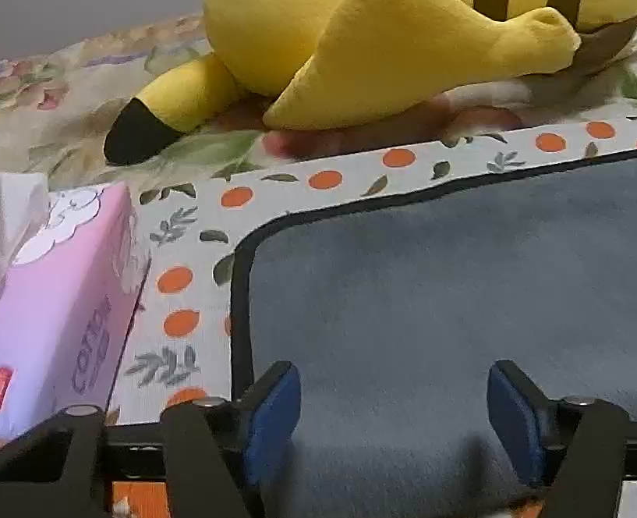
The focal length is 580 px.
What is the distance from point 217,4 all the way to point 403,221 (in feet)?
0.778

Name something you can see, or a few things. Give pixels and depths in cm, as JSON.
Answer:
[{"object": "pink cardboard tissue box", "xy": [26, 324], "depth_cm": 21.2}]

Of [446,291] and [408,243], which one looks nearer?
[446,291]

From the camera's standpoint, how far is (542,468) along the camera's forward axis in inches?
3.67

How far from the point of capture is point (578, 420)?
93 millimetres

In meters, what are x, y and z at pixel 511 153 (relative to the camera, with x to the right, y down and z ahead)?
(0.122, -0.067, 0.350)

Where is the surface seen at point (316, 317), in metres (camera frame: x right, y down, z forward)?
(-0.001, 0.025, 0.253)

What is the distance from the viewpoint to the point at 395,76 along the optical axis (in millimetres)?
362

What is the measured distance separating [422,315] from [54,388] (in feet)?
0.502

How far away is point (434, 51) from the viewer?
1.138ft

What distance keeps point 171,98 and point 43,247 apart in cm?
25.4

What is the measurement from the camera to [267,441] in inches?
4.37

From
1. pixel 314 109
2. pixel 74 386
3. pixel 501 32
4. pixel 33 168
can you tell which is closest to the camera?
pixel 74 386

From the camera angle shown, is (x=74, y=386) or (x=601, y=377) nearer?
(x=601, y=377)

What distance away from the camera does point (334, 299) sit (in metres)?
0.260

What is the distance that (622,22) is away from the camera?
15.55 inches

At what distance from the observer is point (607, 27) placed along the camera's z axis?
394 mm

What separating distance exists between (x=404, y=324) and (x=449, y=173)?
138mm
